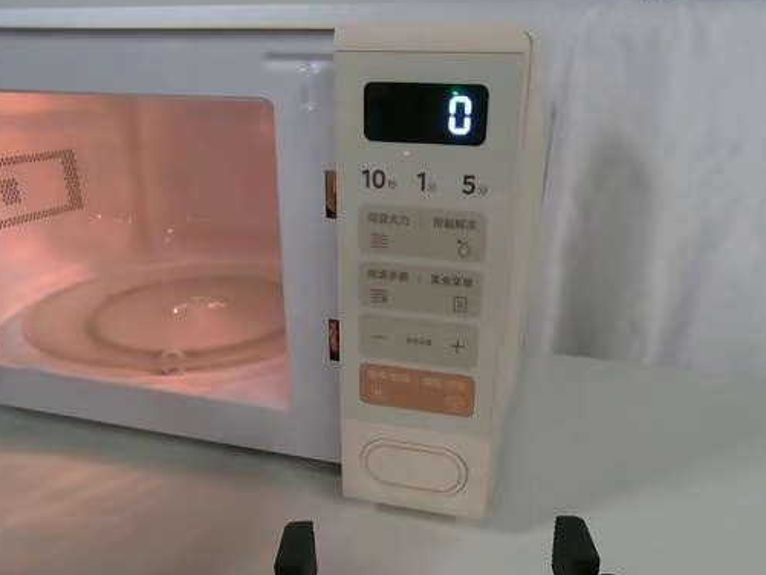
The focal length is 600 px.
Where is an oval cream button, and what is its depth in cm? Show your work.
Pixel: (415, 467)
Edge pixels: (360, 459), (467, 473)
Apparent size = sqrt((467 - 360)**2 + (473 - 459)**2) = 108 px
Actual size ~ 5.7 cm
Distance = focal length * actual size / apparent size = 600 * 5.7 / 108 = 31.7 cm
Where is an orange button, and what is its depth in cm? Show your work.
Pixel: (401, 387)
Edge pixels: (359, 382), (474, 397)
Apparent size = sqrt((474 - 359)**2 + (397 - 382)**2) = 116 px
Actual size ~ 5.8 cm
Distance = focal length * actual size / apparent size = 600 * 5.8 / 116 = 30.0 cm
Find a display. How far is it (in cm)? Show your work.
Pixel: (404, 112)
Edge pixels: (363, 111), (487, 115)
Apparent size = sqrt((487 - 363)**2 + (115 - 111)**2) = 124 px
Actual size ~ 5.2 cm
Distance = focal length * actual size / apparent size = 600 * 5.2 / 124 = 25.2 cm
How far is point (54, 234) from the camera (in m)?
0.54
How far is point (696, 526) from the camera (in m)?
0.35
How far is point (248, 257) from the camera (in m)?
0.61
